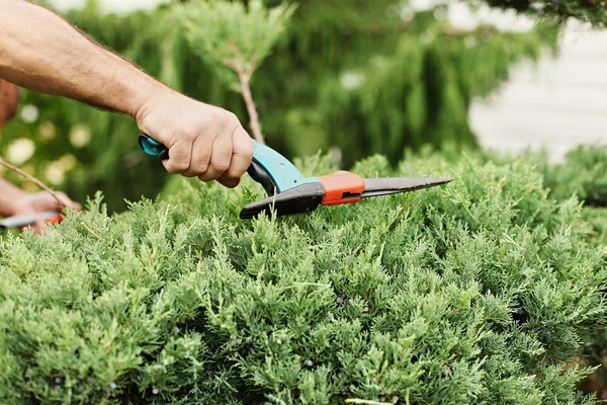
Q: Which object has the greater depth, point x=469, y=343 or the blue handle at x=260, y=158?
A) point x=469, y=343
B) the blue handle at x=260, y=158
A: B)
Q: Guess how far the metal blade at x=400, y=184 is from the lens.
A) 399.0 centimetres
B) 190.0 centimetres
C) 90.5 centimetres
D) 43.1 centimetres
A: C)
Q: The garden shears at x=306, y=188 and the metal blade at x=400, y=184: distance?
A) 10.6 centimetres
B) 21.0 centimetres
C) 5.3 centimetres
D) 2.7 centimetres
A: A)
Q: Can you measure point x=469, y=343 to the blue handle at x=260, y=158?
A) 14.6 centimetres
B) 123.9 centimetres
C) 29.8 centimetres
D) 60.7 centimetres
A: C)
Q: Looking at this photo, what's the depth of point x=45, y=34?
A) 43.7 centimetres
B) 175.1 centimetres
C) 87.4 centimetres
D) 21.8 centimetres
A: C)
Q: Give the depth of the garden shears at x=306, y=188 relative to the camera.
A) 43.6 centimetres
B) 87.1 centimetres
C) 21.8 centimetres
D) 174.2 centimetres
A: B)
